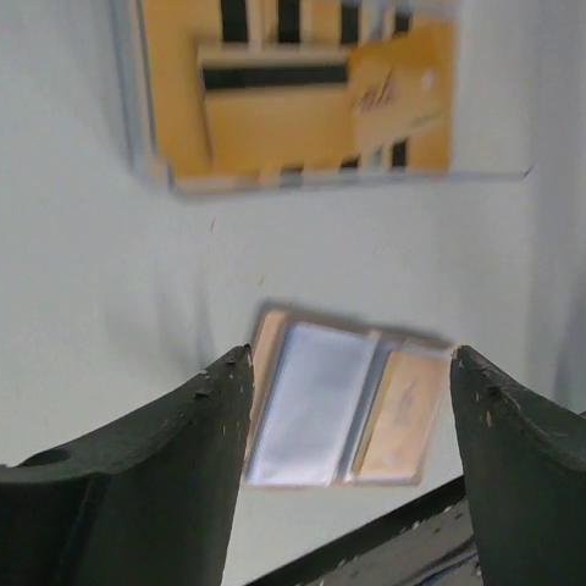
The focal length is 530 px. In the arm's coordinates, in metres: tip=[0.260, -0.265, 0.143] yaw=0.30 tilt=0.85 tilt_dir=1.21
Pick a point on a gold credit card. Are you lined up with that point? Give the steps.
Gold credit card: pixel (278, 125)
Where the gripper would land if it went straight down: (194, 279)
Error right in the picture ≈ 0.041 m
Error up in the picture ≈ 0.073 m
Picture right, in the arm's axes = (cos(yaw), sin(yaw)) = (cos(0.30), sin(0.30)) = (0.955, 0.296)
Picture up, in the arm's axes = (-sin(yaw), cos(yaw)) = (-0.296, 0.955)
Move = error right × picture right + error up × picture up = 0.041 × (0.955, 0.296) + 0.073 × (-0.296, 0.955) = (0.018, 0.082) m
Target = tip + move = (0.260, -0.265) + (0.018, 0.082) = (0.278, -0.183) m
Length of the move = √(0.018² + 0.082²) = 0.084 m
Lined up (within 0.02 m)? 0.084 ≥ 0.02, so no
